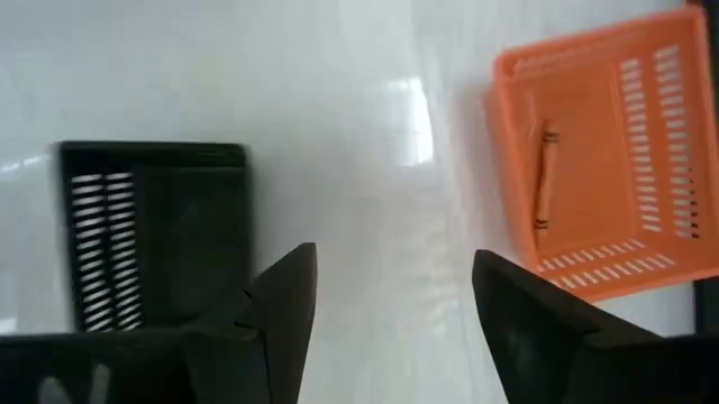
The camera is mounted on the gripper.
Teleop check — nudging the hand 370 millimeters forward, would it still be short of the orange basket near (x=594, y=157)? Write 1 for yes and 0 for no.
0
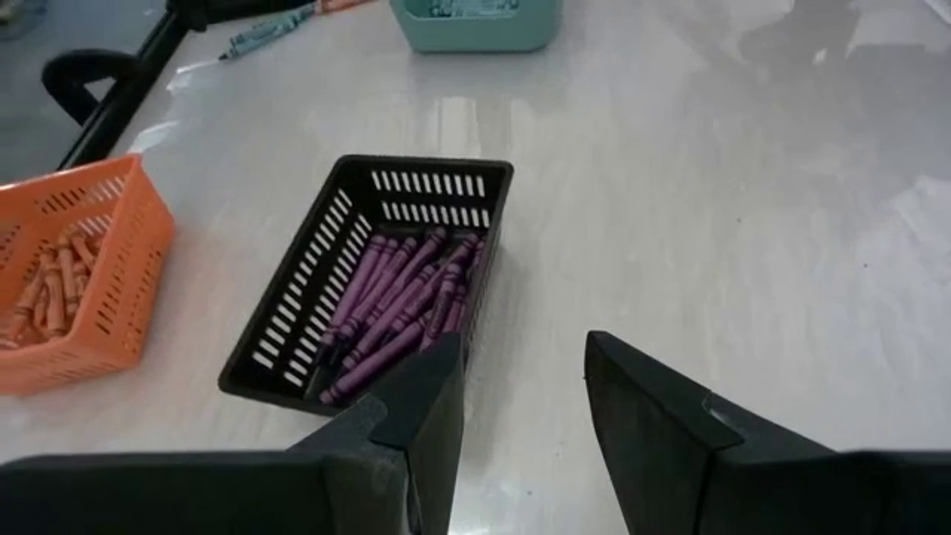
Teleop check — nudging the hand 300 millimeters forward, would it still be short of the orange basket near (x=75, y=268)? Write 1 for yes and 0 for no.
0
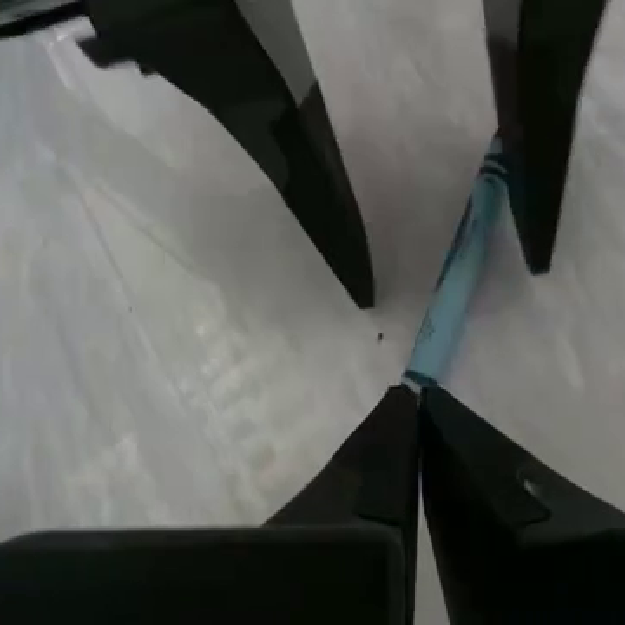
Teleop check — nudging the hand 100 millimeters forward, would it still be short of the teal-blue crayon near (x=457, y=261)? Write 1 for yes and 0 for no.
0
